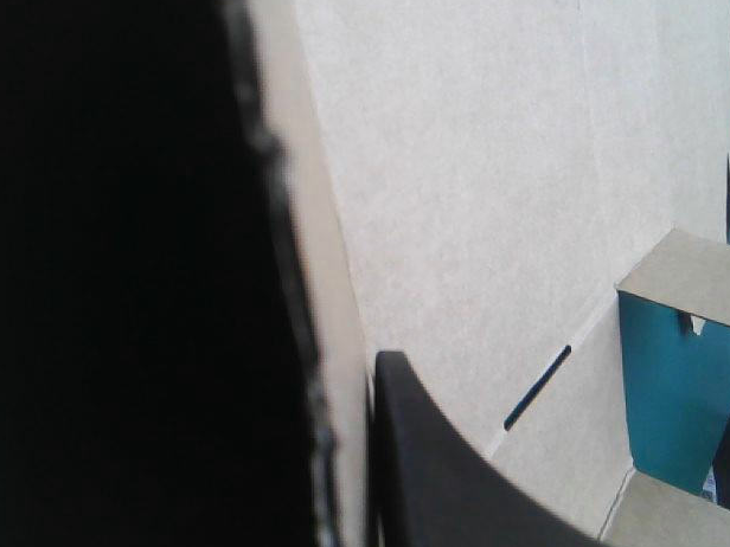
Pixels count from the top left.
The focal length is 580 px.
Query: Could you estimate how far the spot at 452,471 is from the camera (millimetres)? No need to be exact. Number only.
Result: 76
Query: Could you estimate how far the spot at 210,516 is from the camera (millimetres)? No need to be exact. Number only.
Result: 67
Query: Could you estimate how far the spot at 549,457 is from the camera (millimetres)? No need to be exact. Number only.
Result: 256
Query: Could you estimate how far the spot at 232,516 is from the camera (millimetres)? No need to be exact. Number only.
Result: 67
